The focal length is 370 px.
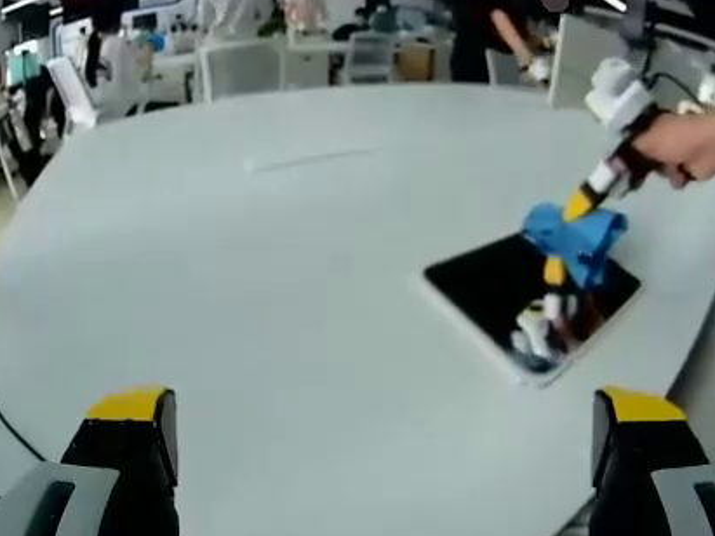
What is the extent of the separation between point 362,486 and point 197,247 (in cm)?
30.8

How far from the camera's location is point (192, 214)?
1.482 feet

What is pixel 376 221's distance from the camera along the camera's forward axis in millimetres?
446

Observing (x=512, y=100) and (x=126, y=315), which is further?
(x=512, y=100)

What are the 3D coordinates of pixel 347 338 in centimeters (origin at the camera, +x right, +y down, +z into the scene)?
(-0.9, 5.8, 30.0)

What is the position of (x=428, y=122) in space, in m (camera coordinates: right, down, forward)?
(0.171, -0.347, 0.829)

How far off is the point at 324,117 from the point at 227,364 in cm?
70.2

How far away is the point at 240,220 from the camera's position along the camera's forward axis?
0.444m

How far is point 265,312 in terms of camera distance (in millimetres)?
320

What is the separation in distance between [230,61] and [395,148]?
140.0 cm

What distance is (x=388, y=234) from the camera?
0.427 metres

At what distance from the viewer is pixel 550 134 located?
2.718 feet

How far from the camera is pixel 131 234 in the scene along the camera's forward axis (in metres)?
0.410

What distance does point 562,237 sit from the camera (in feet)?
1.259

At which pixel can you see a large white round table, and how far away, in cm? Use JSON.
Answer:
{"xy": [268, 310], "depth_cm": 32.3}

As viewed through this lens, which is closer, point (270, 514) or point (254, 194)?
point (270, 514)

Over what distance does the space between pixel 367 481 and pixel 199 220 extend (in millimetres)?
369

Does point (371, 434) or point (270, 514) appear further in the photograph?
point (371, 434)
